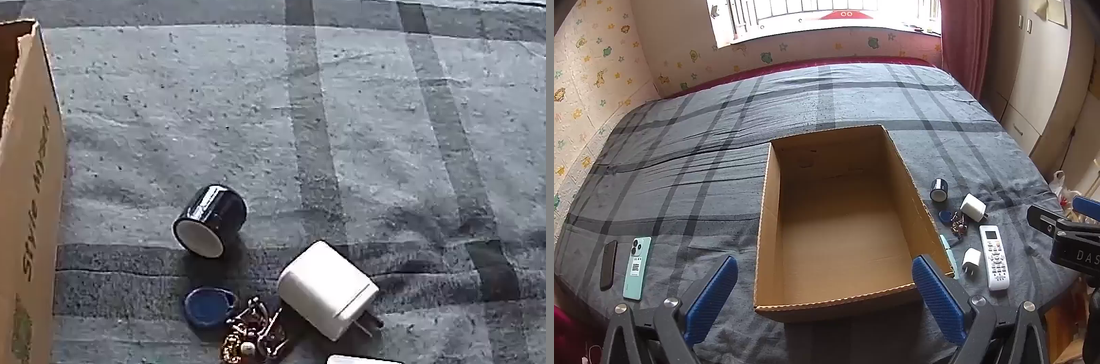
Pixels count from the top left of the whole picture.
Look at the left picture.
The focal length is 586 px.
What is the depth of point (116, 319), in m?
0.348
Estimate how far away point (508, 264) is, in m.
0.381
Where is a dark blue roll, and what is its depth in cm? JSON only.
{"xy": [210, 221], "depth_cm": 36.1}
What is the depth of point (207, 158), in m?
0.428
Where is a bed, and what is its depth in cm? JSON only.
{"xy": [374, 44], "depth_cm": 52.1}
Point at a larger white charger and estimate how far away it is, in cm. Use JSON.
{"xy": [327, 292], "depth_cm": 34.6}
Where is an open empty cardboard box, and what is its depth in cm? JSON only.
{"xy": [28, 233], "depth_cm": 30.3}
